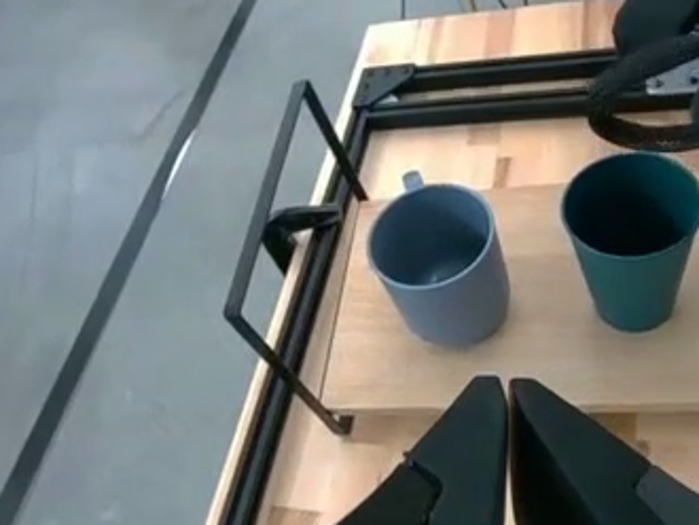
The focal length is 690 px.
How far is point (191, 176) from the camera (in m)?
2.128
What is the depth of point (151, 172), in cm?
218.7
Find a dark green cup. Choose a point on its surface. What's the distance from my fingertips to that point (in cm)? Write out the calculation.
Where the fingertips would meet: at (505, 406), depth ≈ 11.0 cm
Dark green cup: at (632, 195), depth ≈ 44.7 cm
Ahead = object depth - fingertip depth = 44.7 - 11.0 = 33.7 cm
Right of the fingertips ≈ 11.4 cm
Down from the fingertips ≈ -7.8 cm
Straight-line distance = sqrt(ahead^2 + right^2 + down^2) = sqrt(33.7^2 + 11.4^2 + (-7.8)^2) = 36.4 cm
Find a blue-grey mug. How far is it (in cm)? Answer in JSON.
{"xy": [433, 248], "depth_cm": 50.9}
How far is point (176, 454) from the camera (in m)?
1.569
